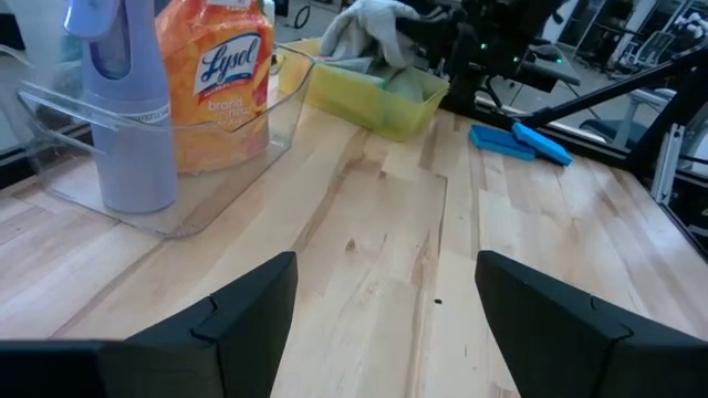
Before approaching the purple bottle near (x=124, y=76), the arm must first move 6.5 in to the left and 2.1 in up.
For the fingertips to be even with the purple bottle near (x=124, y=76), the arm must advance 6.0 in.
